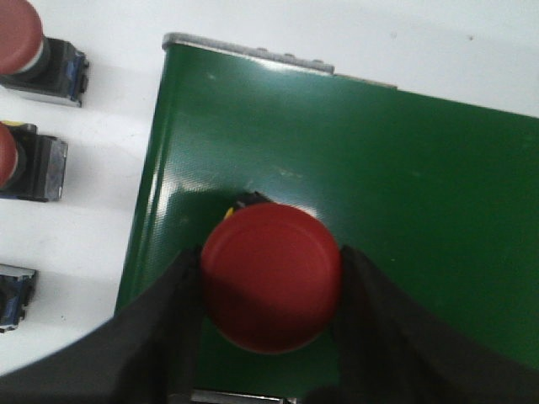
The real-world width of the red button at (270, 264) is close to 0.038 metres.
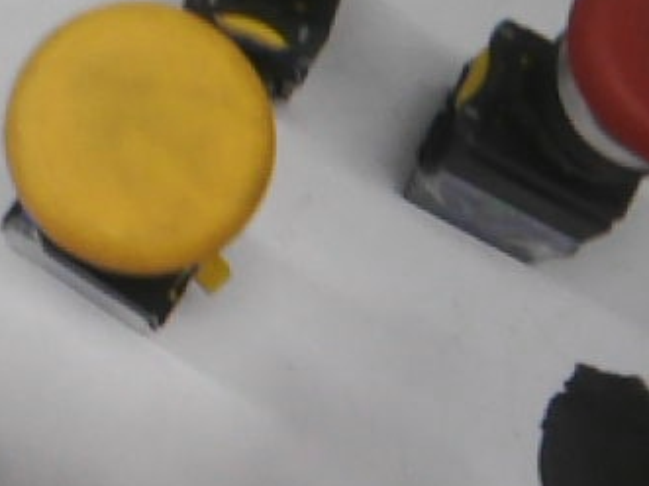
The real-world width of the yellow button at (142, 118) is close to 0.038 metres.
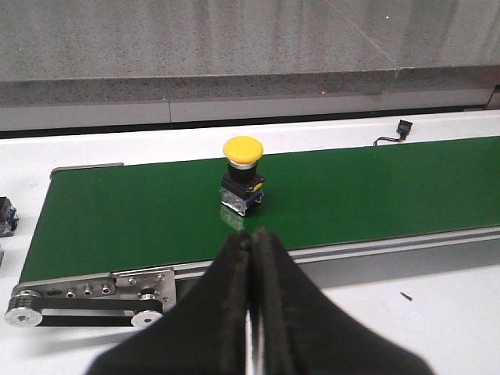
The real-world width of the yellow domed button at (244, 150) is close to 0.035 metres.
